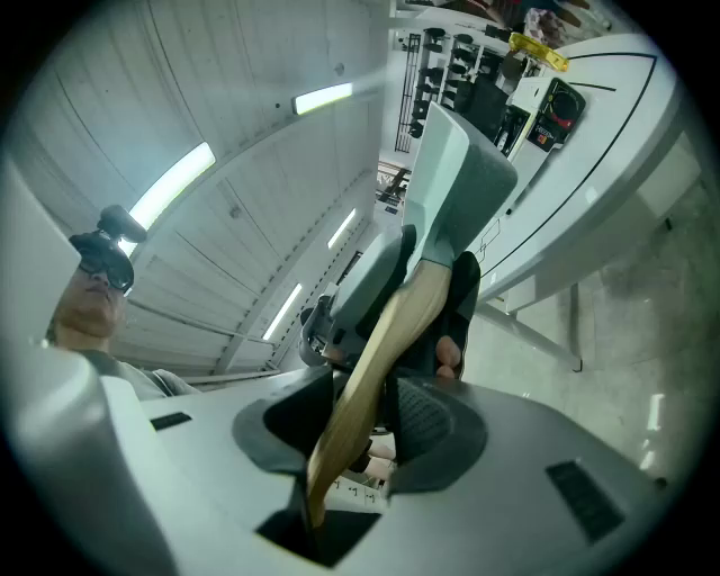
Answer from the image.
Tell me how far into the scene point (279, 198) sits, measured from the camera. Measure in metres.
2.081 metres.
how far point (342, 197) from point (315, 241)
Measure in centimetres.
123.7 centimetres.
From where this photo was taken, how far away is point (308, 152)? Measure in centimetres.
206.3 centimetres.
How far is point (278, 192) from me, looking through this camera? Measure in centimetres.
201.0 centimetres.
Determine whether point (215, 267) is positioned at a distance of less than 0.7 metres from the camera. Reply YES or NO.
NO.
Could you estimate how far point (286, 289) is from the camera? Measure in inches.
127.1 inches.
